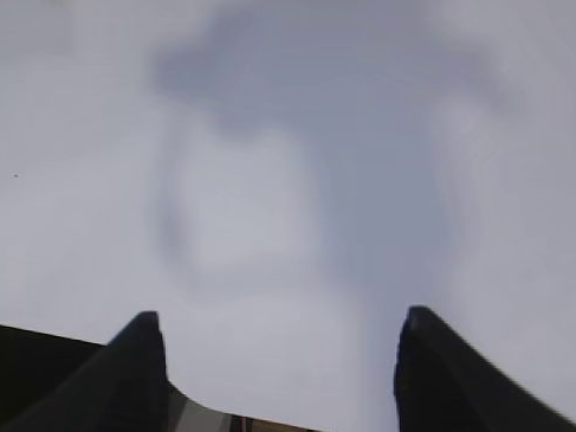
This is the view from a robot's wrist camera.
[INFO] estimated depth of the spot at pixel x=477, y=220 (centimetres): 31
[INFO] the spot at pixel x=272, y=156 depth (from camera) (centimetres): 31
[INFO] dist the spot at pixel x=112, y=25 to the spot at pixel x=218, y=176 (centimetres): 9
